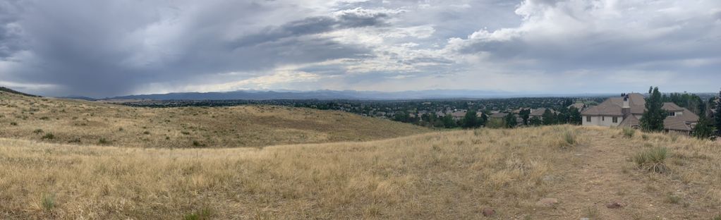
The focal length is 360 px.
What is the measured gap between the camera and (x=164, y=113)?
4253 cm

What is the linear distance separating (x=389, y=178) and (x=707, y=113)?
308ft

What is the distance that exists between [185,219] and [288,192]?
226 cm

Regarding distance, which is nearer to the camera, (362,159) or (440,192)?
(440,192)

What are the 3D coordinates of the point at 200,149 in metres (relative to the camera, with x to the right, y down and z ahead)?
(-9.29, 2.27, 21.03)

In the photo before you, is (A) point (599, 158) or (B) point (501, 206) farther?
(A) point (599, 158)

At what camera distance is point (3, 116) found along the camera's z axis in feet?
96.5

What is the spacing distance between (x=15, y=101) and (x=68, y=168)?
4421cm

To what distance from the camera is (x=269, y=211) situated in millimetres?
6512

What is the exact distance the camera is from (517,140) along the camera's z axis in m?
13.8

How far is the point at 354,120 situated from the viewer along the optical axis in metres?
56.6

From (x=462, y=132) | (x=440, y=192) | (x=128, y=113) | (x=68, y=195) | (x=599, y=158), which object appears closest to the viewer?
(x=68, y=195)

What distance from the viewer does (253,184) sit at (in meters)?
7.95

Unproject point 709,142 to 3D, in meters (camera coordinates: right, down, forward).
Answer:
(11.60, 1.07, 12.09)

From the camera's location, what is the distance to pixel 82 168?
8727 mm

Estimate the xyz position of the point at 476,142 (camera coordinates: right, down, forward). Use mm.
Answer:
(4654, 1287, 14578)

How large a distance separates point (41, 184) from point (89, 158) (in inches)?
170

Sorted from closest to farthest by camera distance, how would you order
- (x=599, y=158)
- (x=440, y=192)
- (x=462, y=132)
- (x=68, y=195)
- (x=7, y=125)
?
1. (x=68, y=195)
2. (x=440, y=192)
3. (x=599, y=158)
4. (x=462, y=132)
5. (x=7, y=125)

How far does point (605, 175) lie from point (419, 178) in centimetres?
433

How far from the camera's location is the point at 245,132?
115ft

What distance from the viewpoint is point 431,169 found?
10203 mm

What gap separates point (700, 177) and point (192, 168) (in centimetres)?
1177

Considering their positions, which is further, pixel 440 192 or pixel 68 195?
pixel 440 192
